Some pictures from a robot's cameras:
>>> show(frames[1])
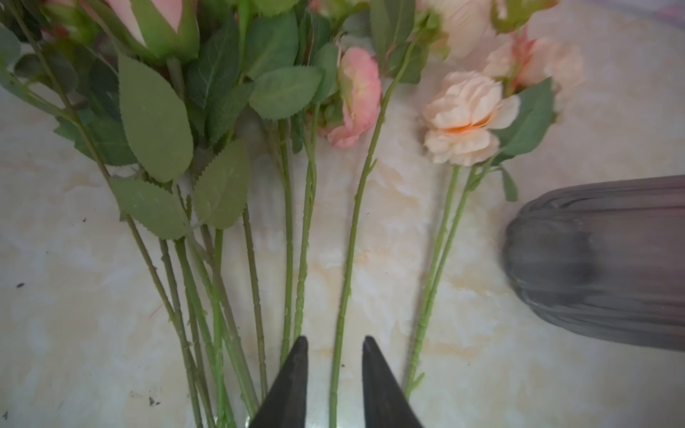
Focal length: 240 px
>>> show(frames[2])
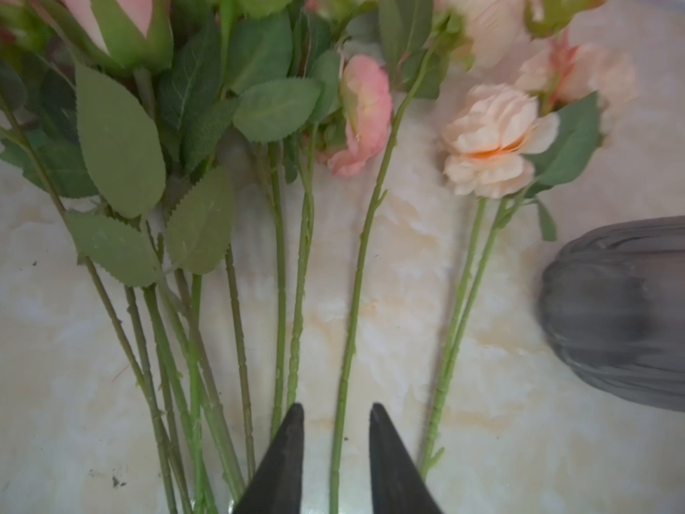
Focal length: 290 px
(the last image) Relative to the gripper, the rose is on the right.
